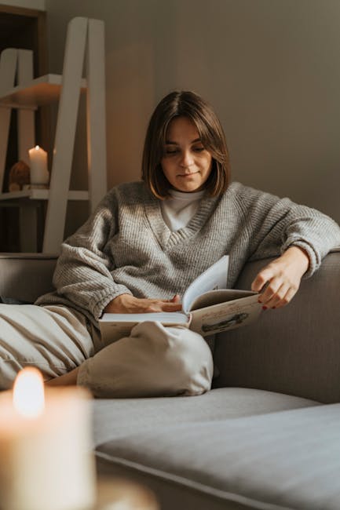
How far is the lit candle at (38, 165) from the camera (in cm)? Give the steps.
Edges: (37, 145), (40, 185)
True size ≈ 15.0 cm
Apparent size = √((40 - 37)² + (185 - 145)²) = 40 px
Focal length ≈ 730 px
Depth = focal length × true size / apparent size = 730 × 15.0 / 40 = 273.8 cm
